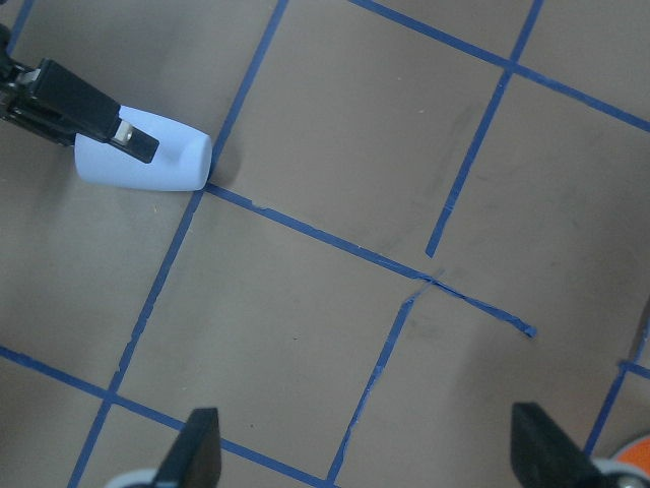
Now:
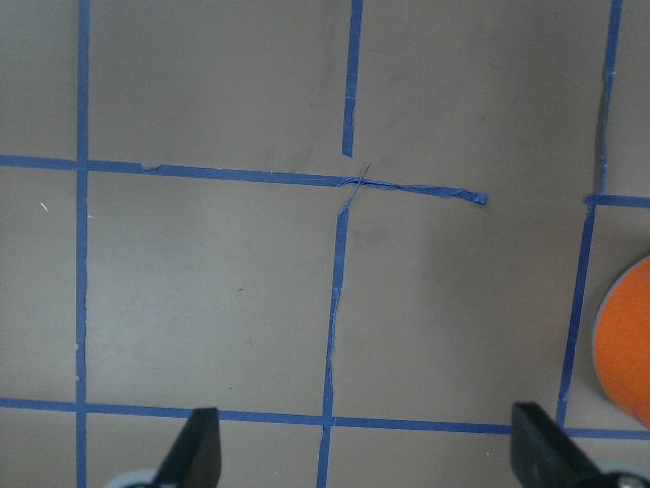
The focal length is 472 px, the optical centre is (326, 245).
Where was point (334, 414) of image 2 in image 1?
[336, 482]
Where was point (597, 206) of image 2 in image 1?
[627, 373]
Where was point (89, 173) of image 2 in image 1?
[205, 193]
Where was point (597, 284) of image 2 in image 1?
[609, 442]
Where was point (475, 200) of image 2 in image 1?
[525, 331]
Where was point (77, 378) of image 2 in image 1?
[118, 368]
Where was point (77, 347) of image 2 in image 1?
[130, 340]
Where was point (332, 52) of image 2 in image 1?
[445, 166]
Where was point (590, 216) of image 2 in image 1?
[619, 379]
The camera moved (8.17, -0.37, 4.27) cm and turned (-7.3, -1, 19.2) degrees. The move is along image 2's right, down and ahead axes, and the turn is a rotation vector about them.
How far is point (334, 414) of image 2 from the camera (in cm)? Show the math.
Match in image 1: (336, 482)
Lens distortion: small
With the camera's turn undone = (336, 482) rotated by (7.3, 1, -19.2) degrees = (407, 396)
Parallax in x = 407 - 334 = 73 px
Pixels from centre = 407 - 326 = 81 px
Depth = (focal length * move right - pixels from centre * move ahead) / parallax = (472 * 8.17 - 81 * 4.27) / 73 = (3856.24 - 345.87) / 73 = 3510.37 / 73 = 48.1 cm
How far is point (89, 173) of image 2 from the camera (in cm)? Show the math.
Match in image 1: (205, 193)
Lens distortion: small
With the camera's turn undone = (205, 193) rotated by (7.3, 1, -19.2) degrees = (191, 175)
Parallax in x = 191 - 89 = 102 px
Pixels from centre = 191 - 326 = -135 px
Depth = (focal length * move right - pixels from centre * move ahead) / parallax = (472 * 8.17 - (-135) * 4.27) / 102 = (3856.24 - (-576.45)) / 102 = 4432.69 / 102 = 43.5 cm
